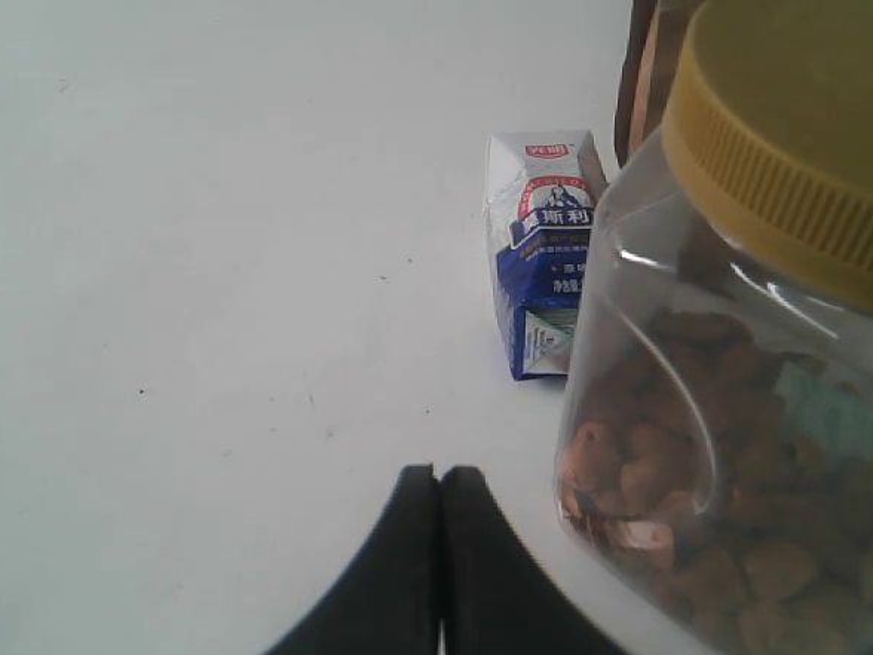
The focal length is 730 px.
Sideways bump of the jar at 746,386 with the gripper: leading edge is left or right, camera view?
Right.

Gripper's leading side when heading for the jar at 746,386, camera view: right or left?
Right.

